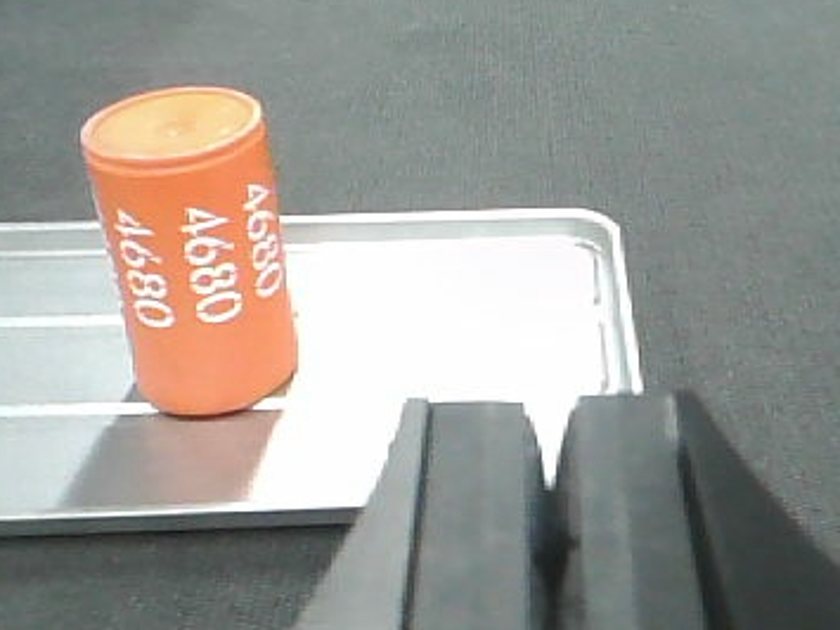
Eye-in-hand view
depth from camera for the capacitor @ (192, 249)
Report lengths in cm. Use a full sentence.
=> From where the picture was taken, the capacitor @ (192, 249) is about 30.1 centimetres away.
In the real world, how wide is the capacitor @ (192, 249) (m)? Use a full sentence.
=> To grasp the capacitor @ (192, 249), the gripper must open about 0.044 metres.
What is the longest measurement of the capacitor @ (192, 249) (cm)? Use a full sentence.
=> At full length, the capacitor @ (192, 249) measures close to 9.2 centimetres.
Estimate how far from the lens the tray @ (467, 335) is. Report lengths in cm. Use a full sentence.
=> Relative to the camera, the tray @ (467, 335) sits at a depth of 35.9 centimetres.
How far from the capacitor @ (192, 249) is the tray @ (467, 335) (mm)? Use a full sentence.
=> Between the tray @ (467, 335) and the capacitor @ (192, 249), the distance is 94 millimetres.
